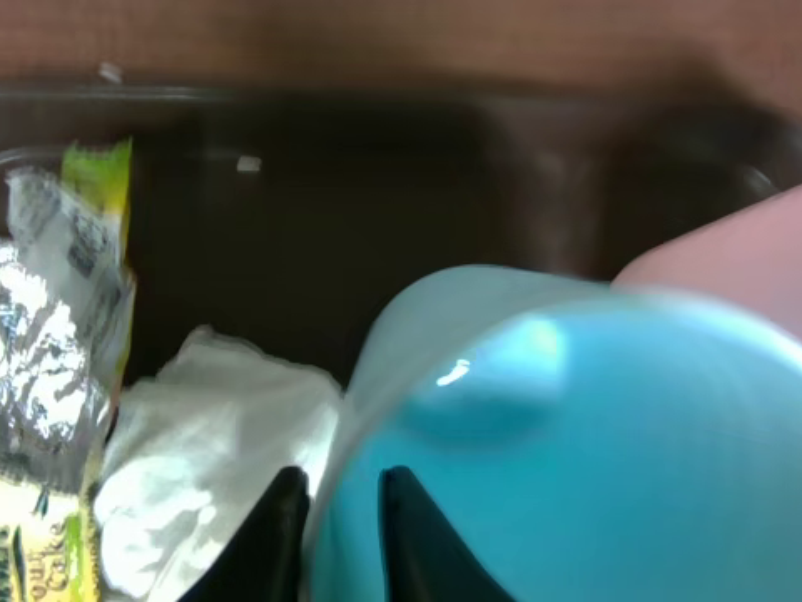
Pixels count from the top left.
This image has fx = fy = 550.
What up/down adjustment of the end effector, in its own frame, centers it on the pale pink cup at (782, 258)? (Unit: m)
Go 0.036 metres up.

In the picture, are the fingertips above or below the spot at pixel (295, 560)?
In the picture, the fingertips are above the spot at pixel (295, 560).

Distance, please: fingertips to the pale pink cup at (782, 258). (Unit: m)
I estimate 0.092 metres.

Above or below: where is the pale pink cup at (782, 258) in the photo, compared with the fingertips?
The pale pink cup at (782, 258) appears above the fingertips in the photo.

